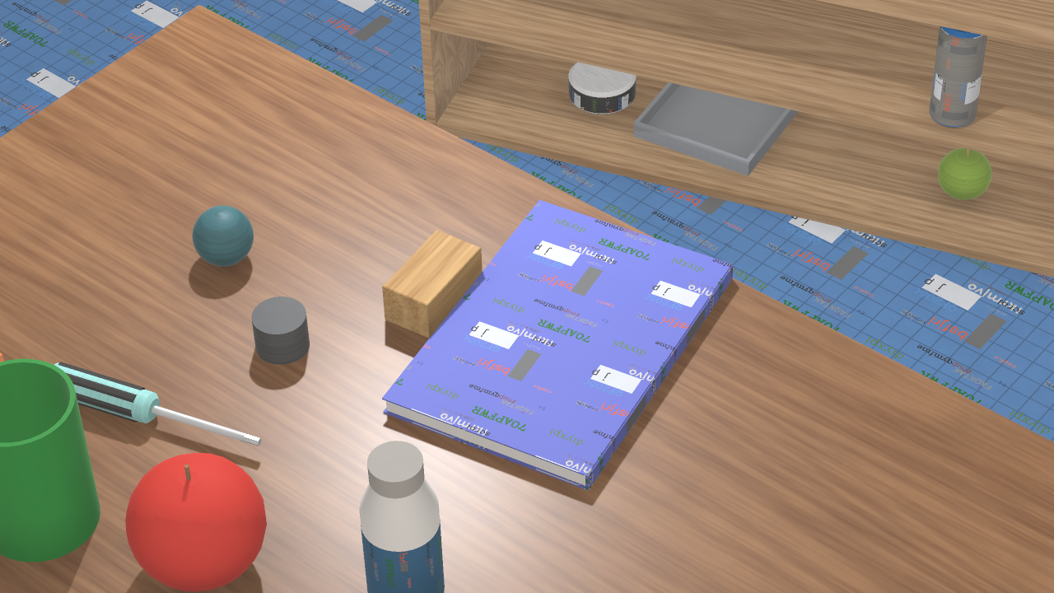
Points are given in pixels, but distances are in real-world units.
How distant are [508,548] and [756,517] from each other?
5.78 inches

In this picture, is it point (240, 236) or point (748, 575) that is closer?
point (748, 575)

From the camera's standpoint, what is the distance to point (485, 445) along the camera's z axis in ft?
4.70

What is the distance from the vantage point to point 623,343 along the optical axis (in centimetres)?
148.1

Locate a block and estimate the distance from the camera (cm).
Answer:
[431,283], 149.9 cm

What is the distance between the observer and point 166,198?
161.0cm

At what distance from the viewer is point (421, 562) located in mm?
1295

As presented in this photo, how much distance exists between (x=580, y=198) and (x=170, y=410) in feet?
4.83

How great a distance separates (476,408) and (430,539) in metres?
0.17

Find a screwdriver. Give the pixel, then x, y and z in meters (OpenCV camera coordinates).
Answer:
(133,402), at (-0.239, 0.064, 1.444)

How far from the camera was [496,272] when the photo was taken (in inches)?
60.28

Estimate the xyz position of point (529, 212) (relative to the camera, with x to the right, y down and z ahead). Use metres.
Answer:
(0.002, -0.056, 1.573)

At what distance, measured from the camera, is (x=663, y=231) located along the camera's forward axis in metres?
2.83

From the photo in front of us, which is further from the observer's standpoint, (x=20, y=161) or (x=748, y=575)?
(x=20, y=161)

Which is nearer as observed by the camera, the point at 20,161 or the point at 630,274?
the point at 630,274

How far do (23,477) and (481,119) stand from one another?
1.69 meters

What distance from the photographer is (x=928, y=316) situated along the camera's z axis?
2.71 m

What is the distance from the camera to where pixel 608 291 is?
4.973 ft

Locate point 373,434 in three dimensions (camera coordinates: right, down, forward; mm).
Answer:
(-94, 84, 1446)
